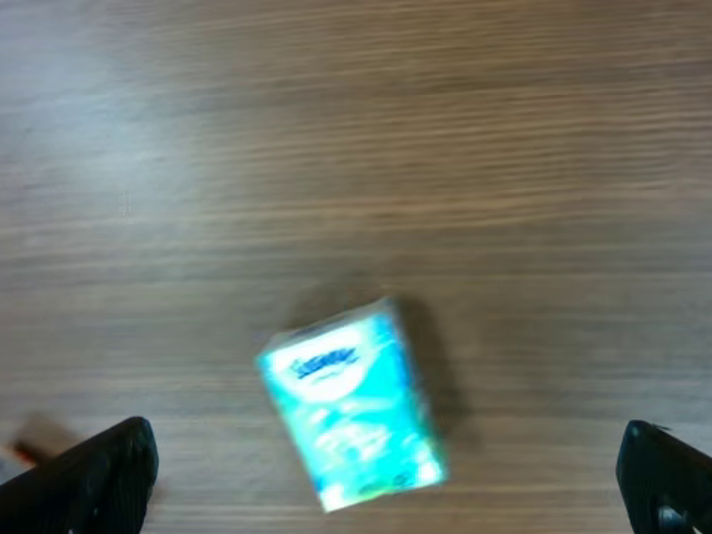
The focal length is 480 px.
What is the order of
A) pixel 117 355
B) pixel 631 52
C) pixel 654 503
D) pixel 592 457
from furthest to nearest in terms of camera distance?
pixel 117 355 → pixel 592 457 → pixel 631 52 → pixel 654 503

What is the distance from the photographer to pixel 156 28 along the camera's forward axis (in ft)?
0.634

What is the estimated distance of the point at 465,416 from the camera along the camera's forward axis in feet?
0.676

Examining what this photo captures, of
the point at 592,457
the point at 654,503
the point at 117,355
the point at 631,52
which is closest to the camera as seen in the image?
the point at 654,503

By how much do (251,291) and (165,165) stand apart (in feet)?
0.207

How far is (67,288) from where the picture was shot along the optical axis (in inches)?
8.79

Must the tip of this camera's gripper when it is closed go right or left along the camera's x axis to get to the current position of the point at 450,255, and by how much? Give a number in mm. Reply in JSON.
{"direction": "right", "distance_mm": 32}

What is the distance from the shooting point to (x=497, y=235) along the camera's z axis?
0.189 m

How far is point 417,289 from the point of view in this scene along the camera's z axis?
0.650 feet

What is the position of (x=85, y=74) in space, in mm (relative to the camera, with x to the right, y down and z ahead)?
(-110, -78, 202)

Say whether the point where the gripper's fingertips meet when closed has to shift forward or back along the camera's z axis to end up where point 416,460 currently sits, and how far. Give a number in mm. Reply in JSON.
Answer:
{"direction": "forward", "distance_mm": 88}

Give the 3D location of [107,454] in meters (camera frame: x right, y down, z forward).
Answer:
(-0.041, 0.031, 0.082)

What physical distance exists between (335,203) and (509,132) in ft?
0.240

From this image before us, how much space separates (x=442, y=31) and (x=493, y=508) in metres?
0.202

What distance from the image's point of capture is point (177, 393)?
22.5 cm

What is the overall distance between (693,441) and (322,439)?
155 millimetres

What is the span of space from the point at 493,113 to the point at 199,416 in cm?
18.4

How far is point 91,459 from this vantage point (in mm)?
78

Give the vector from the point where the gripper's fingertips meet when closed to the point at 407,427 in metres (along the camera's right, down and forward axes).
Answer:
(0.013, 0.026, 0.086)

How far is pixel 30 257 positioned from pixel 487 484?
0.228 metres

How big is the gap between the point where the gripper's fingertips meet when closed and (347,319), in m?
0.098

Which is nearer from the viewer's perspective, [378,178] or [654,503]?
[654,503]

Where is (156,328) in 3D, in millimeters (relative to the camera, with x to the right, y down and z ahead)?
(-89, 27, 220)

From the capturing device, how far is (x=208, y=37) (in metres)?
0.191

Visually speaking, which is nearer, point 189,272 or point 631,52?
point 631,52

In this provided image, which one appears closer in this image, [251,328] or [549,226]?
[549,226]

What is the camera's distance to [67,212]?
0.216 m
